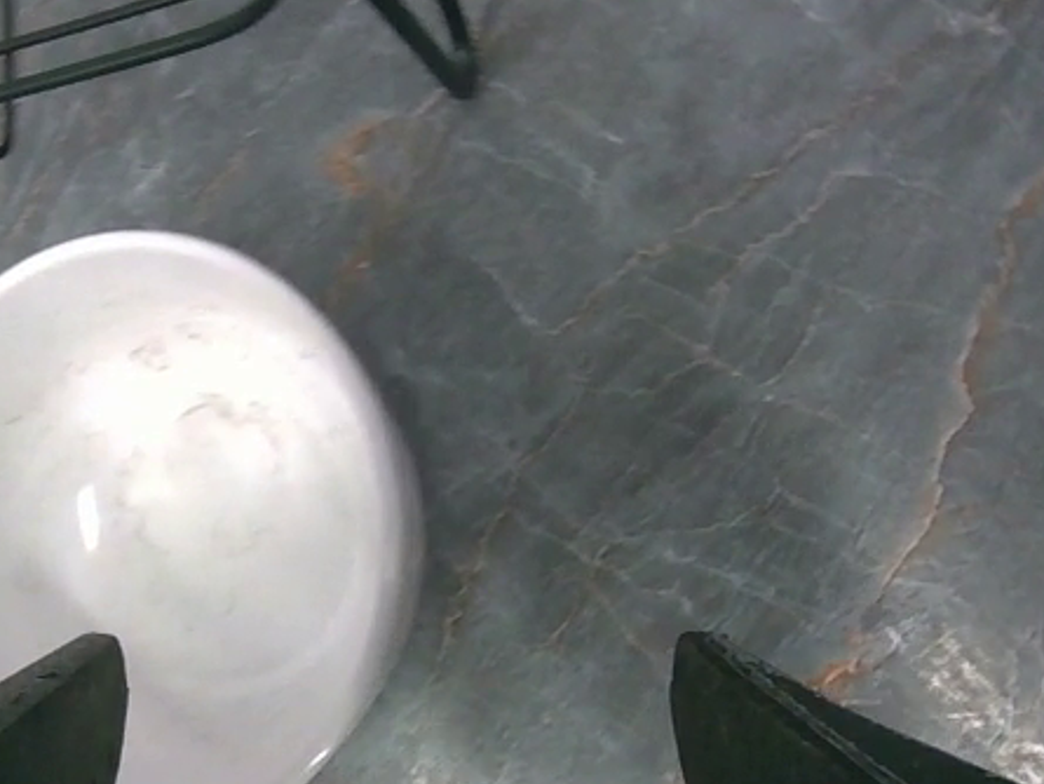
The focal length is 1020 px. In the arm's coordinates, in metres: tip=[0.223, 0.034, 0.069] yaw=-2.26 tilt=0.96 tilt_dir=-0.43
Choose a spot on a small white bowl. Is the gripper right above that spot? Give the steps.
Small white bowl: pixel (146, 472)
Where the gripper would land: (509, 629)
Offset right in the image ≈ -0.081 m
Offset up in the image ≈ 0.033 m
Image right, in the arm's axes = (cos(yaw), sin(yaw)) = (cos(-2.26), sin(-2.26)) = (-0.636, -0.772)
Image up, in the arm's axes = (-sin(yaw), cos(yaw)) = (0.772, -0.636)
Move = offset right × image right + offset up × image up = -0.081 × (-0.636, -0.772) + 0.033 × (0.772, -0.636) = (0.077, 0.042) m
Target = tip + move = (0.223, 0.034) + (0.077, 0.042) = (0.300, 0.076) m
Length of the move = √(0.077² + 0.042²) = 0.088 m
Lined up (within 0.02 m)? 0.088 ≥ 0.02, so no
